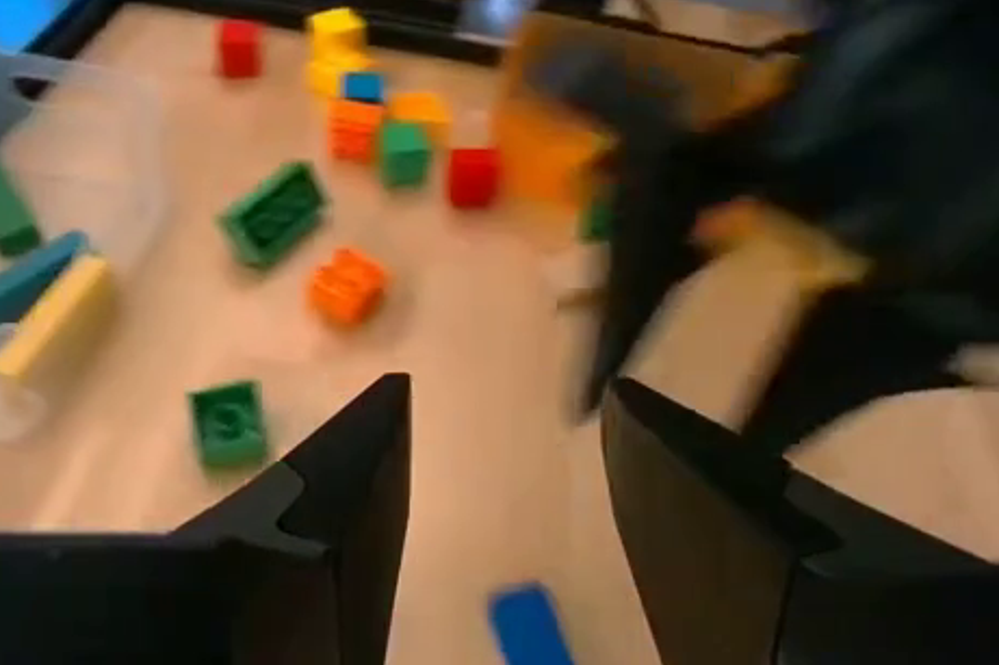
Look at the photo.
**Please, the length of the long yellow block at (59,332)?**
7 cm

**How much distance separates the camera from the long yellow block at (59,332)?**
34 cm

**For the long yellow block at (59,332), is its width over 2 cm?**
yes

